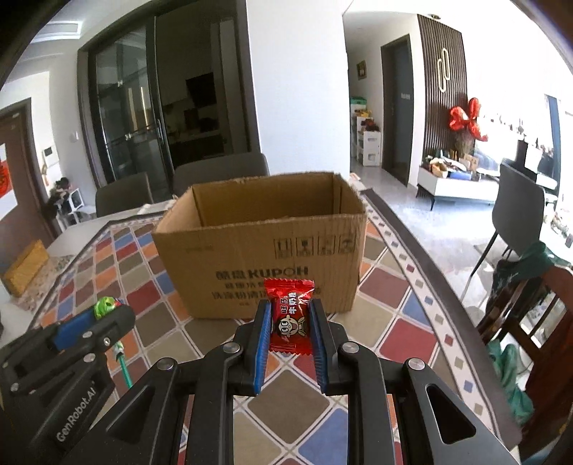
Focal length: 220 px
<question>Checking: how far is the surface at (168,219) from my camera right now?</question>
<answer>24.4 cm</answer>
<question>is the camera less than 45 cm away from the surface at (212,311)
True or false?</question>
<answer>True</answer>
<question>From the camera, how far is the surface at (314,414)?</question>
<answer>18.2 cm</answer>
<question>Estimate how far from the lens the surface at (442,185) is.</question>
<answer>181.4 cm</answer>
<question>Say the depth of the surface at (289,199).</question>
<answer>34.2 cm</answer>
